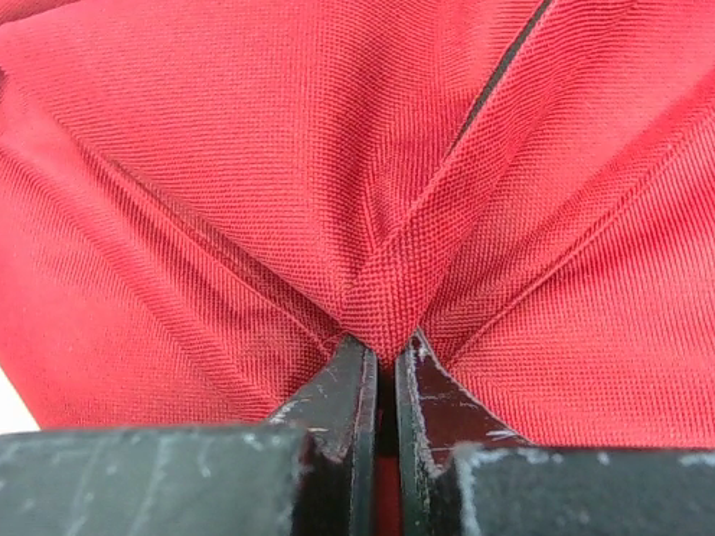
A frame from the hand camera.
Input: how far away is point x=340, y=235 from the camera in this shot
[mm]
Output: 137 mm
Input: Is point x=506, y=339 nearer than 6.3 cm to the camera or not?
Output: No
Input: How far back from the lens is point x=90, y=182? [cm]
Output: 17.6 cm
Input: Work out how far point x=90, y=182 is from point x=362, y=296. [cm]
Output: 10.1 cm
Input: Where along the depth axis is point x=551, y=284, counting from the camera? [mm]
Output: 138 mm
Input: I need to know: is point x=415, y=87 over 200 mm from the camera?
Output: No
